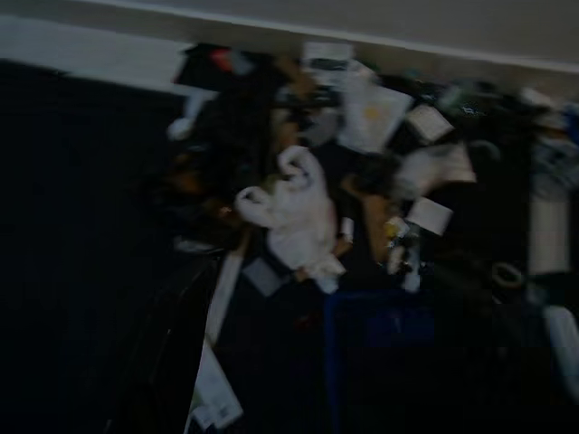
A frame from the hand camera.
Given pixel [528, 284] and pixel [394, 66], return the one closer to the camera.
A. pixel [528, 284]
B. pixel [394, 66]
A
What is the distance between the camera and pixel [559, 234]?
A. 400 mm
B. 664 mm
B
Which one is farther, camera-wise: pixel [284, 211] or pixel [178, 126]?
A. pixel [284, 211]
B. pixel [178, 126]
B
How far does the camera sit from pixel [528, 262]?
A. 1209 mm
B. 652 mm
B
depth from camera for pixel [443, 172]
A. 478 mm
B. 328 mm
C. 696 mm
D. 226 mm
C
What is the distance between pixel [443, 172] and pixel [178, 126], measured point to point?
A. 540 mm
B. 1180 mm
A
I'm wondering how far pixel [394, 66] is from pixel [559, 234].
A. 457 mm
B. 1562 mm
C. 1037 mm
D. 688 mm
A
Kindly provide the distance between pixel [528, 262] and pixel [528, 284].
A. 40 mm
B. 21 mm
A
